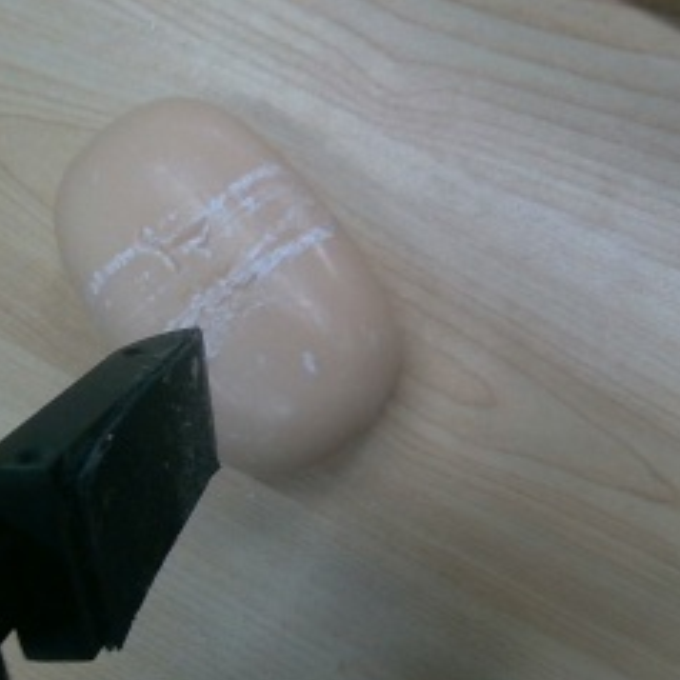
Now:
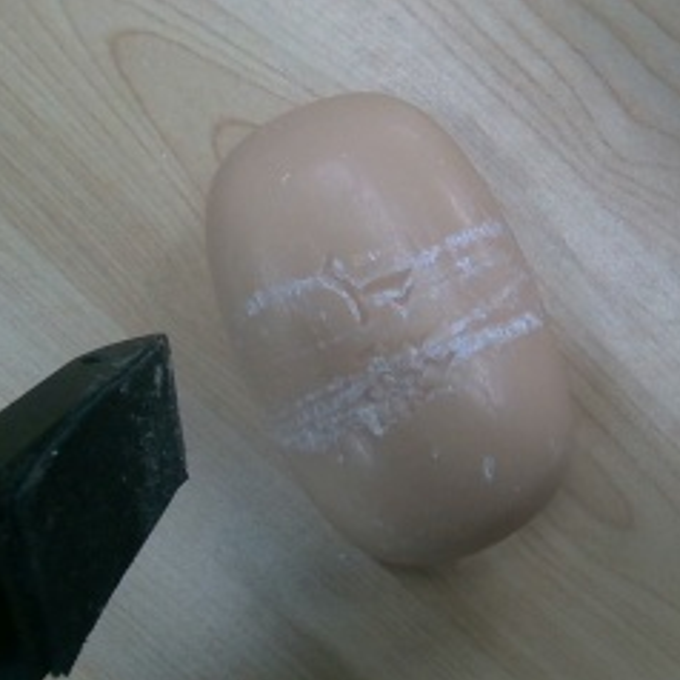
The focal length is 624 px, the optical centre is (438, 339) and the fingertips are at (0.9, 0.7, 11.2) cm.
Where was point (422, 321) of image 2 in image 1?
[224, 256]
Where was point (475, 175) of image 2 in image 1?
[254, 136]
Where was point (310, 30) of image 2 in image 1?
[123, 73]
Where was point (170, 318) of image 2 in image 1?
[66, 334]
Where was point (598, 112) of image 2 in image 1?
[367, 64]
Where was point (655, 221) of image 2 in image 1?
[439, 136]
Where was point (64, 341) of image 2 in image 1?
out of view
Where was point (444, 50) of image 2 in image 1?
[230, 55]
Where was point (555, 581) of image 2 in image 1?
[439, 469]
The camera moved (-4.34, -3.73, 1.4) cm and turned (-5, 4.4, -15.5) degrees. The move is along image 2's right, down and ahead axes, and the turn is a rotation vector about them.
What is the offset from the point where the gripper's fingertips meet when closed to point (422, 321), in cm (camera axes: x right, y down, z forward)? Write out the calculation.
Match in image 1: (224, 256)
Lens distortion: small
Without the rotation = (224, 256) rotated by (5, -4.4, 15.5) degrees = (204, 133)
Shift in x = 204 - 422 = -218 px
Pixels from centre = 204 - 438 = -234 px
Depth = (focal length * move right - pixels from centre * move ahead) / shift = (624 * (-4.34) - (-234) * 1.4) / (-218) = (-2708.16 - (-327.6)) / (-218) = -2380.56 / (-218) = 10.9 cm
Right of the camera = (x - centre x) * depth / focal length = (422 - 438) * 10.9 / 624 = -0.3 cm
Down from the camera = (y - centre y) * depth / focal length = (321 - 339) * 10.9 / 624 = -0.3 cm
Offset = (right, down, depth) - fingertips = (-0.3, -0.3, 10.9) - (0.9, 0.7, 11.2) = (-1.2, -1.0, -0.3) cm
Between the fingers? maybe
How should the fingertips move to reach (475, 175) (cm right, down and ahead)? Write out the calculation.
Match in image 1: (254, 136)
Lens distortion: small
Without the rotation = (254, 136) rotated by (5, -4.4, 15.5) degrees = (266, 17)
Shift in x = 266 - 475 = -209 px
Pixels from centre = 266 - 438 = -172 px
Depth = (focal length * move right - pixels from centre * move ahead) / shift = (624 * (-4.34) - (-172) * 1.4) / (-209) = (-2708.16 - (-240.8)) / (-209) = -2467.36 / (-209) = 11.8 cm
Right of the camera = (x - centre x) * depth / focal length = (475 - 438) * 11.8 / 624 = 0.7 cm
Down from the camera = (y - centre y) * depth / focal length = (175 - 339) * 11.8 / 624 = -3.1 cm
Offset = (right, down, depth) - fingertips = (0.7, -3.1, 11.8) - (0.9, 0.7, 11.2) = (-0.2, -3.8, 0.6) cm
Between the fingers? no
